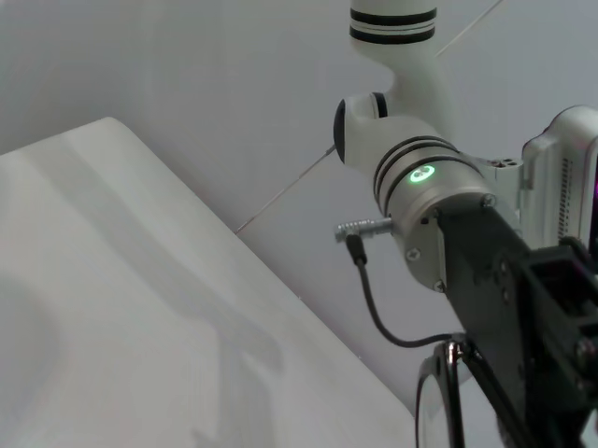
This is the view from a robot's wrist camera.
point column 100, row 416 distance from lens (meters): 0.386
point column 195, row 83 distance from lens (meters): 0.639
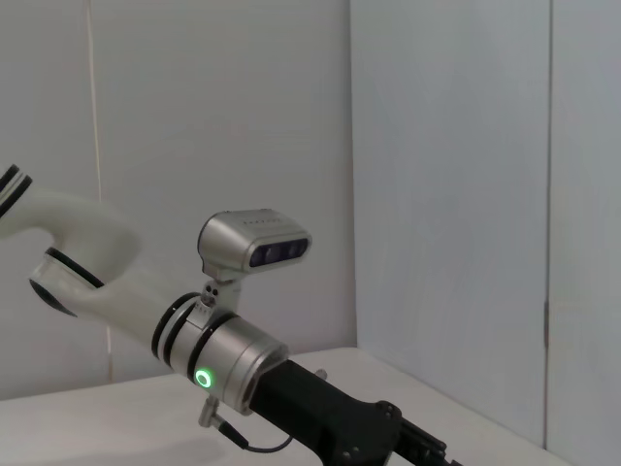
point column 473, row 83 distance from lens (meters): 0.658
point column 515, row 428 distance from lens (meters): 0.638
